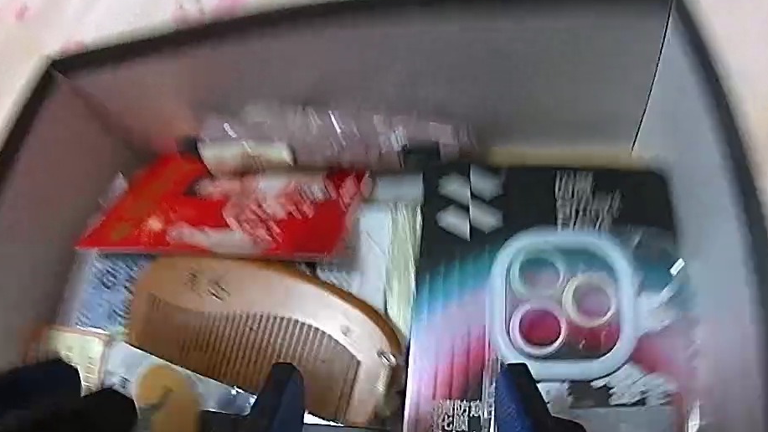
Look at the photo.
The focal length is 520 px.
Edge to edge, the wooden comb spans 0.05m.
